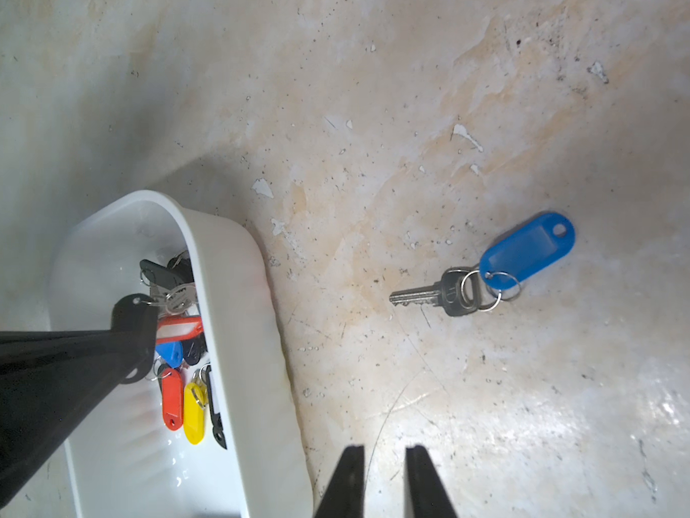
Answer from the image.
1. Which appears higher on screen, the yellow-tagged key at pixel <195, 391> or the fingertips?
The yellow-tagged key at pixel <195, 391>.
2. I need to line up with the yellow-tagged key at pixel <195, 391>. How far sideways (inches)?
Left: 5.3 in.
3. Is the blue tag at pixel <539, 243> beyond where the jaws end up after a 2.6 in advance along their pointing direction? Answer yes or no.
Yes.
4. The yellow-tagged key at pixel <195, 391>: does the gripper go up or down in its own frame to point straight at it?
Down.
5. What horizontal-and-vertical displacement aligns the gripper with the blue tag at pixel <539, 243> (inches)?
Right: 3.2 in; up: 1.0 in.
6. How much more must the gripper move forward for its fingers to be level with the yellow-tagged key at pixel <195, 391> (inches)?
5.2 in.
